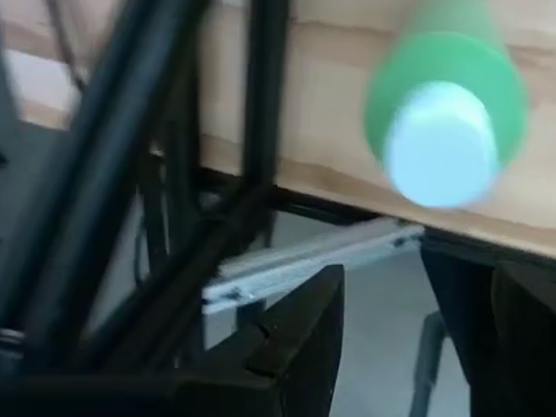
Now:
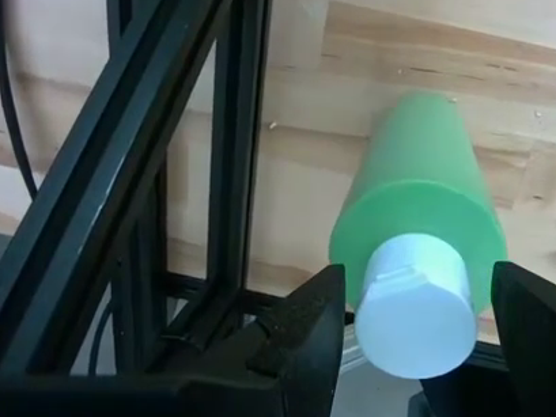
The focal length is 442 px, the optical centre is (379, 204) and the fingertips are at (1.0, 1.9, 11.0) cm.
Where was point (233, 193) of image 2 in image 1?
[264, 88]
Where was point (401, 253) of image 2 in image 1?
[432, 99]
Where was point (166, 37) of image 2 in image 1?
out of view
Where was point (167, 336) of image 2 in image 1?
[207, 217]
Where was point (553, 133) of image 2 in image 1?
out of view
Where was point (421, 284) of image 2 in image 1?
[448, 115]
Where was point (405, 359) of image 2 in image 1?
[428, 184]
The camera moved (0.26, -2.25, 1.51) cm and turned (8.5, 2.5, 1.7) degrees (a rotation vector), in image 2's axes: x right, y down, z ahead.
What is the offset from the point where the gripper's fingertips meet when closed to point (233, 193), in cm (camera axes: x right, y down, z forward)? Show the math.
Same point in image 1: (264, 88)
Lens distortion: small
Without the rotation = (264, 88) rotated by (-8.5, -2.5, -1.7) degrees = (244, 159)
Disparity in y = 159 − 193 = -34 px
Pixels from centre = 159 − 204 = -45 px
Depth = (focal length × move down − pixels from centre × move ahead) ÷ disparity = (442 × (-2.25) − (-45) × 1.51) ÷ (-34) = (-994.5 − (-67.95)) ÷ (-34) = -926.55 ÷ (-34) = 27.3 cm
Right of the camera = (x − centre x) × depth ÷ focal length = (233 − 379) × 27.3 ÷ 442 = -9.0 cm
Down from the camera = (y − centre y) × depth ÷ focal length = (193 − 204) × 27.3 ÷ 442 = -0.7 cm
Offset = (right, down, depth) − fingertips = (-9.0, -0.7, 27.3) − (1.0, 1.9, 11.0) = (-10.0, -2.6, 16.3) cm
Between the fingers? no
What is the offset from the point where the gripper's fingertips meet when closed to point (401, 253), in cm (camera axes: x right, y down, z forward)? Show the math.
Same point in image 1: (432, 99)
Lens distortion: small
Without the rotation = (432, 99) rotated by (-8.5, -2.5, -1.7) degrees = (409, 165)
Disparity in y = 165 − 253 = -88 px
Pixels from centre = 165 − 204 = -39 px
Depth = (focal length × move down − pixels from centre × move ahead) ÷ disparity = (442 × (-2.25) − (-39) × 1.51) ÷ (-88) = (-994.5 − (-58.89)) ÷ (-88) = -935.61 ÷ (-88) = 10.6 cm
Right of the camera = (x − centre x) × depth ÷ focal length = (401 − 379) × 10.6 ÷ 442 = 0.5 cm
Down from the camera = (y − centre y) × depth ÷ focal length = (253 − 204) × 10.6 ÷ 442 = 1.2 cm
Offset = (right, down, depth) − fingertips = (0.5, 1.2, 10.6) − (1.0, 1.9, 11.0) = (-0.5, -0.7, -0.4) cm
Between the fingers? yes
